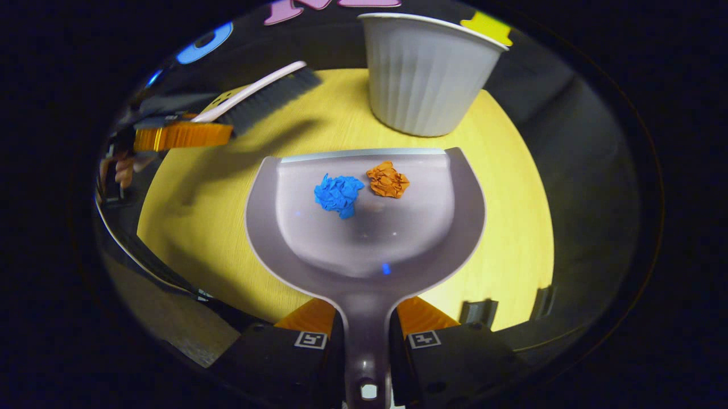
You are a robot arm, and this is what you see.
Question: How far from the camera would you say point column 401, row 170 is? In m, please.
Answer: The depth is 0.180 m.

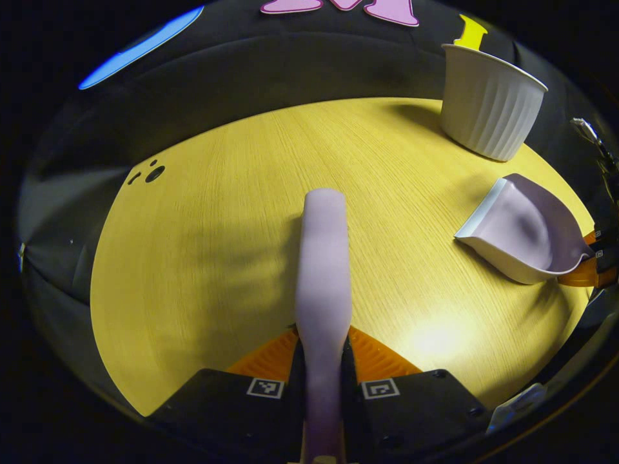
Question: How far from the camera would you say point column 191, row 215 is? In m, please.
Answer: The depth is 0.260 m.

